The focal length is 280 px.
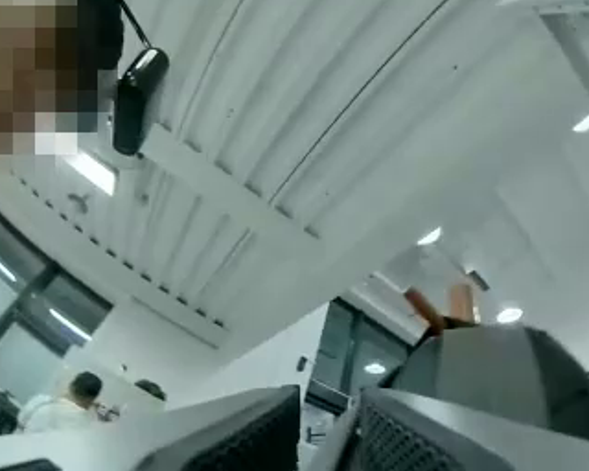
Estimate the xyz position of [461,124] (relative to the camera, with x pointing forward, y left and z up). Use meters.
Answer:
(1.176, -0.804, 0.556)

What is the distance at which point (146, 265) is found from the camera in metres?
2.786

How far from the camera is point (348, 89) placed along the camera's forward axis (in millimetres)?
1266

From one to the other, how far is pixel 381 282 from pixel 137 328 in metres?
4.130

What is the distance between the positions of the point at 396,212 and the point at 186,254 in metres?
1.887

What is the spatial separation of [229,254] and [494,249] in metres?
4.346

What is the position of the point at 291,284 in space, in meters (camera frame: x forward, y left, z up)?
(2.055, 0.023, -0.362)

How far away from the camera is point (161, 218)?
7.363 feet

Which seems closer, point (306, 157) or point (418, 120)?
point (418, 120)

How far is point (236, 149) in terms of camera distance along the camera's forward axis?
1.651 meters

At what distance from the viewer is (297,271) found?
2.047 meters

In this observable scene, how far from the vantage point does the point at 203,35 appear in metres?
1.269

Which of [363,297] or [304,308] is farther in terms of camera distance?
[363,297]

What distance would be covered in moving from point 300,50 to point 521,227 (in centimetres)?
438.5

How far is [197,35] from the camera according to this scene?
1272 mm

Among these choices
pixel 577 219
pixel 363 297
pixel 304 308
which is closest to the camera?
pixel 304 308

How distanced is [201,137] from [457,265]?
15.483ft

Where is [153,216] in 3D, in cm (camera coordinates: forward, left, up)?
(225.5, 118.6, 16.5)

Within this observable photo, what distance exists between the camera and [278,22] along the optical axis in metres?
1.152

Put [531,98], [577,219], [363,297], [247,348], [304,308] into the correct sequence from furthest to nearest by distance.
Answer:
[363,297] > [577,219] > [247,348] > [304,308] > [531,98]

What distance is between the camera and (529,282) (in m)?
4.193

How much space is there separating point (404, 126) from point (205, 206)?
1.450m

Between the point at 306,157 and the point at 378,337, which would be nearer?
the point at 306,157
